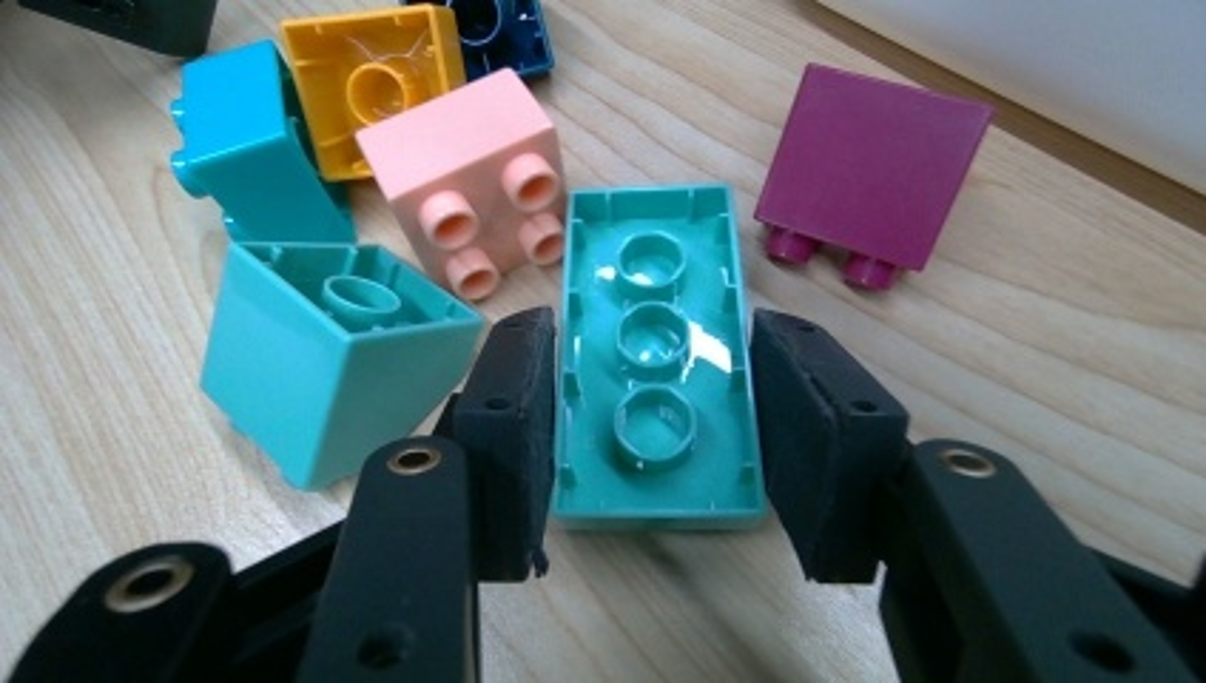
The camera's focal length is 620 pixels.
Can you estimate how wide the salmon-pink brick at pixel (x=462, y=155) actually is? Approximately 31 mm
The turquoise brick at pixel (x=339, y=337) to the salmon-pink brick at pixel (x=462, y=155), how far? Approximately 38 mm
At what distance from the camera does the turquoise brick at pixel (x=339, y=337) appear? Approximately 89 mm
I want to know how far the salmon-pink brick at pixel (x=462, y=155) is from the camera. Approximately 105 mm
